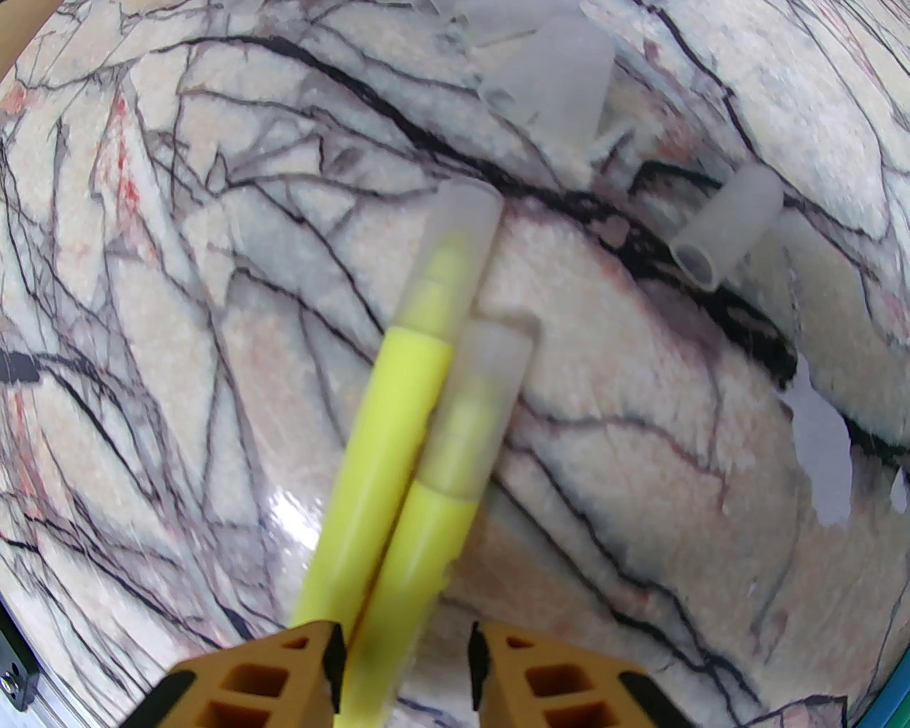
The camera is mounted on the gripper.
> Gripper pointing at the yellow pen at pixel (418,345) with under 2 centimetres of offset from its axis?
no
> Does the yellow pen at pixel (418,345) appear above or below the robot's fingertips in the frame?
Above.
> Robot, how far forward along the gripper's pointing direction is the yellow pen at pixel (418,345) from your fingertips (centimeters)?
3.0 centimetres.
